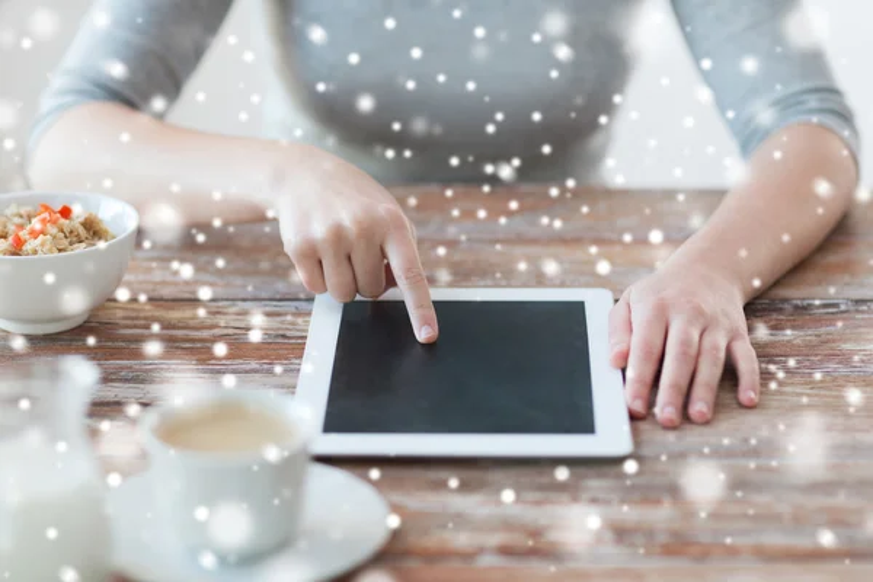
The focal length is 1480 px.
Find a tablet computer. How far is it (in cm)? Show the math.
Position in the image: (466, 376)
Endpoints: (300, 376), (620, 376)
Apparent size = 620 − 300 = 320 px
Real size ≈ 22.8 cm
Distance from the camera = focal length × real size / apparent size = 1480 × 22.8 / 320 = 105.5 cm
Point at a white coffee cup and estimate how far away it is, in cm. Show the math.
Position in the image: (229, 473)
Endpoints: (194, 400), (268, 552)
Apparent size = √((268 − 194)² + (552 − 400)²) = 169 px
Real size ≈ 9.6 cm
Distance from the camera = focal length × real size / apparent size = 1480 × 9.6 / 169 = 84.1 cm
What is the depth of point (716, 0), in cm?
146.9
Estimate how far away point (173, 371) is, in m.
1.084
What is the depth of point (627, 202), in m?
1.422
